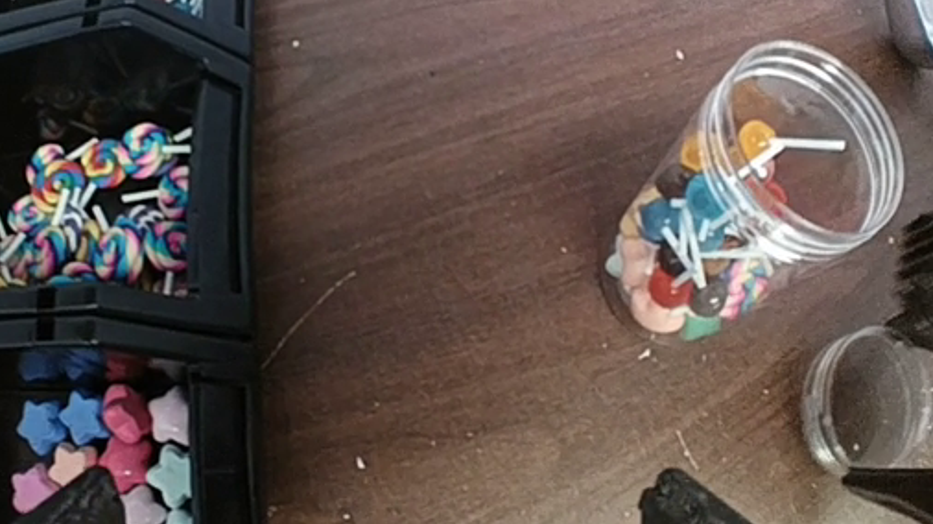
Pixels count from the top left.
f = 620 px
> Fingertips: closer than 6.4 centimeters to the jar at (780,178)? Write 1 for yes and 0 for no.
0
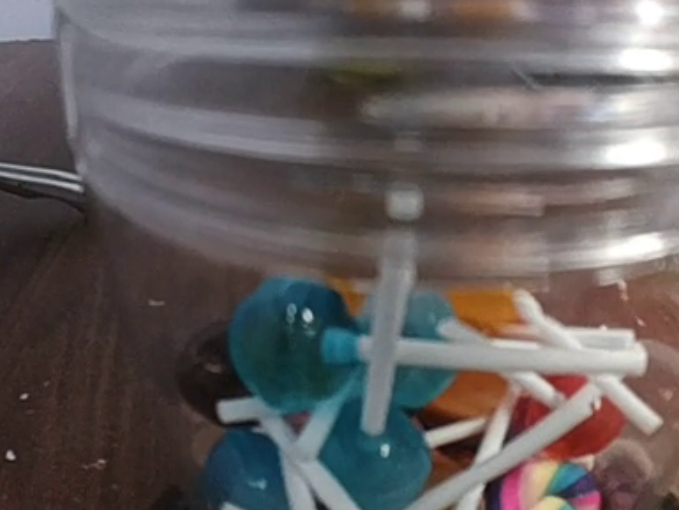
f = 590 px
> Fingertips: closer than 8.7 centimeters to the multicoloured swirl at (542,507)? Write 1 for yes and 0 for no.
1
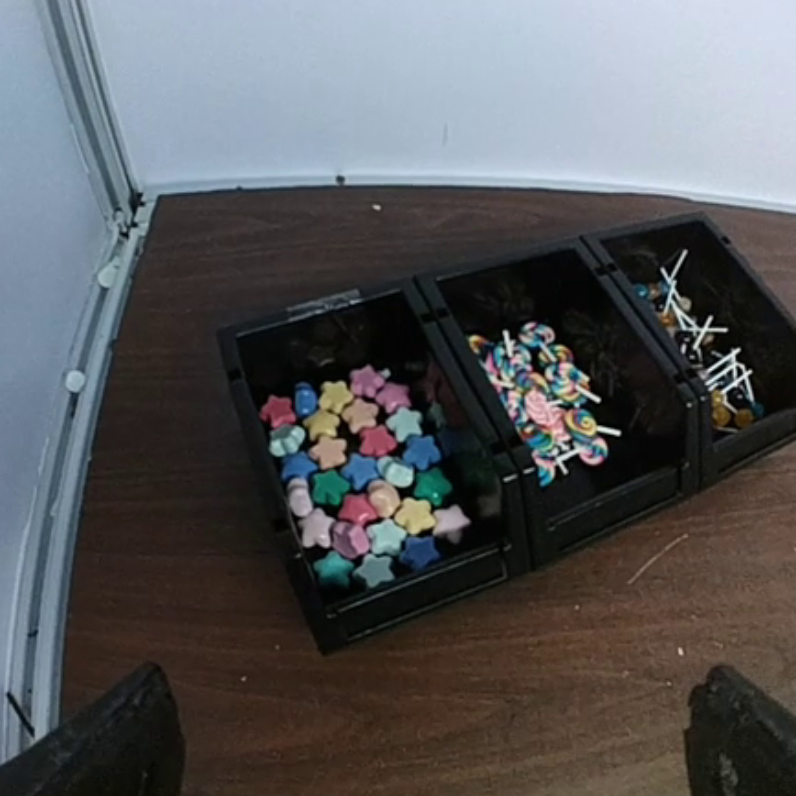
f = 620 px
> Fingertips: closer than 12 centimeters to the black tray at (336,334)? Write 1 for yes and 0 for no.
0
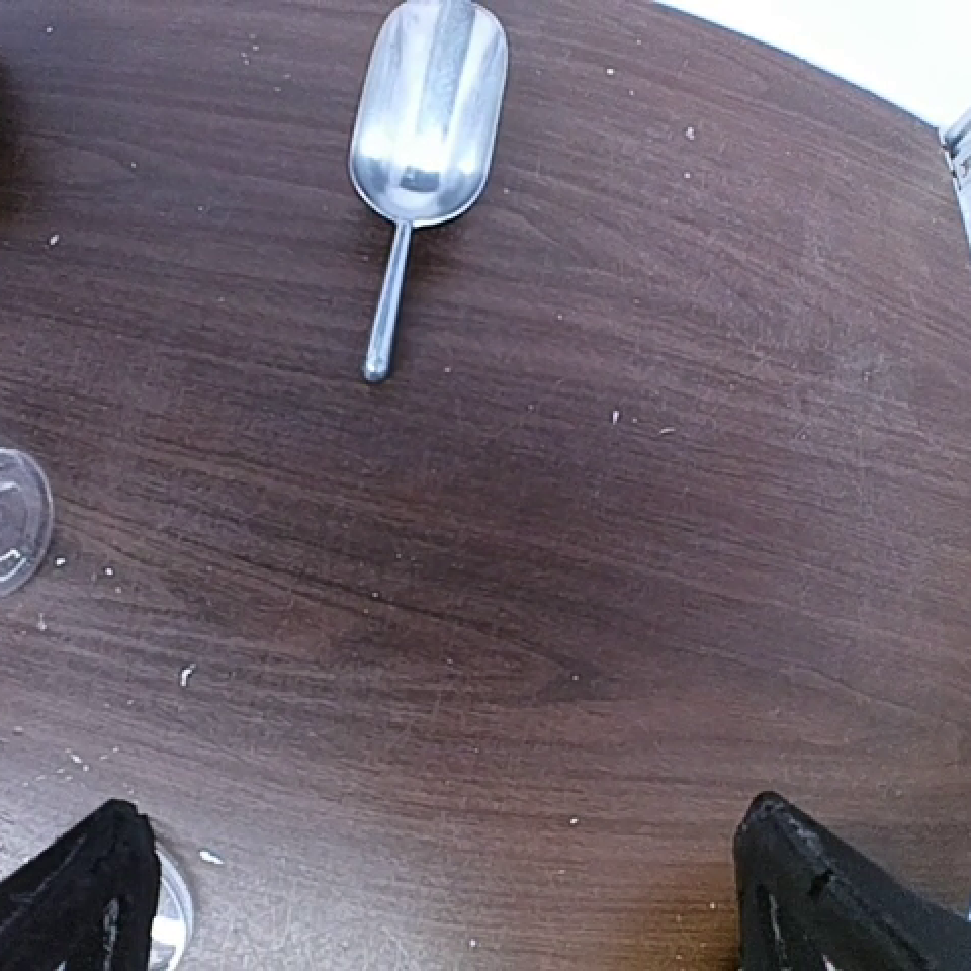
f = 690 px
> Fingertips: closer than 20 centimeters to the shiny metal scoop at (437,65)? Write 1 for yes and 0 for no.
0
